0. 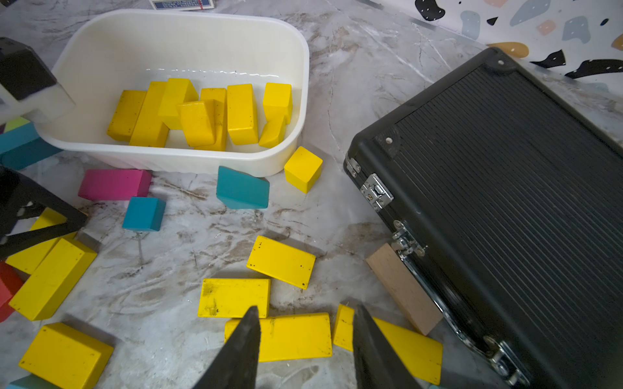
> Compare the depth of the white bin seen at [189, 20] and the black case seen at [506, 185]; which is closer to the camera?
the black case
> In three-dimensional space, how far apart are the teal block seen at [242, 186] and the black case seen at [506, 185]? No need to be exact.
23cm
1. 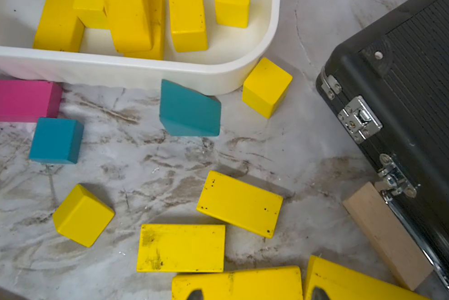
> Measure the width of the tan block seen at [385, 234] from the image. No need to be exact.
3cm
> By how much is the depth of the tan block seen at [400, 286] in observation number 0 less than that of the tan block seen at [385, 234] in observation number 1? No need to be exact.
3cm
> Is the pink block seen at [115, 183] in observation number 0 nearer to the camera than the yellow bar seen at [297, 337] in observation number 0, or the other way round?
the yellow bar
